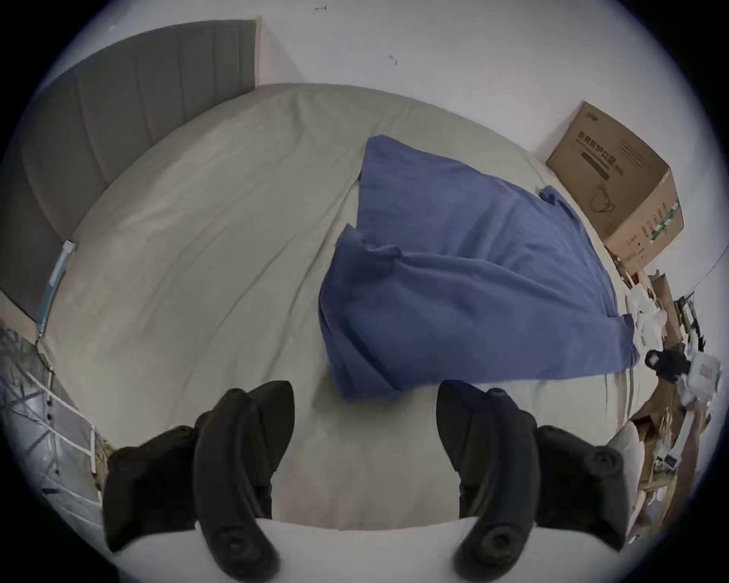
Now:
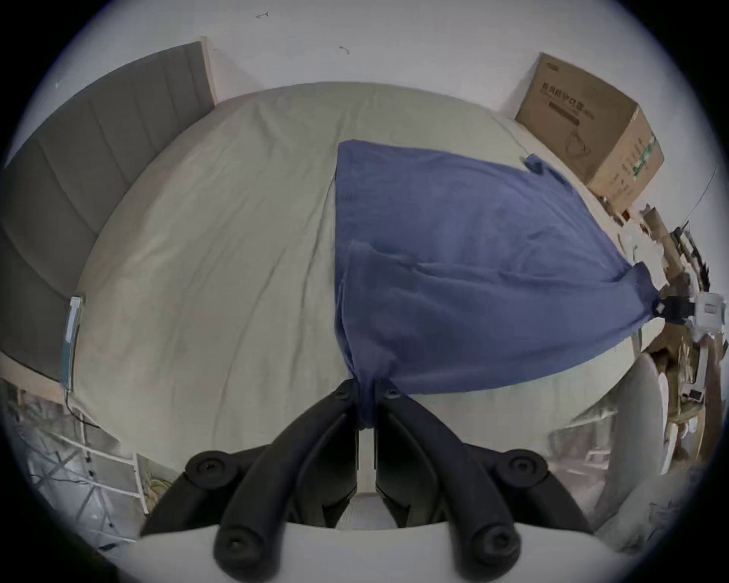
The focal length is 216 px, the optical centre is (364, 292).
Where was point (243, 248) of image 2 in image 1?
[244, 231]
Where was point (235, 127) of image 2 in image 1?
[270, 110]
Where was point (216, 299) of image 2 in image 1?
[203, 279]
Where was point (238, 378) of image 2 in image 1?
[206, 370]
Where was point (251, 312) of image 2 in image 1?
[235, 302]
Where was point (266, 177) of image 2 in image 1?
[287, 165]
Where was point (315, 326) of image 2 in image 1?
[300, 333]
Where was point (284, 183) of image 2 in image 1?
[304, 174]
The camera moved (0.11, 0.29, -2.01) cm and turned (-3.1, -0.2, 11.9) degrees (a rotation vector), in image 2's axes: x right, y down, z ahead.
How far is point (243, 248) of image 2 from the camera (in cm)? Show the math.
In image 1: (244, 231)
Lens distortion: too large to triangulate
Depth ≈ 19.8 cm
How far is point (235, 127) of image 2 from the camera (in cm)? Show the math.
In image 1: (270, 110)
Lens distortion: too large to triangulate
Depth ≈ 35.9 cm
